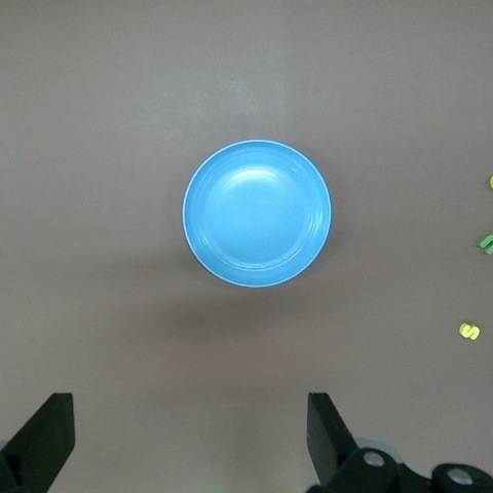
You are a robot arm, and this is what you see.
Along the gripper's pointing direction, would the blue plate near <256, 216> lie beyond a 54cm advance? True or false?
Answer: false
Could you tell me the side and height adjustment to line the gripper up with the blue plate near <256, 216>? Measure in cm.
Answer: 6.4cm to the right, then 7.6cm up
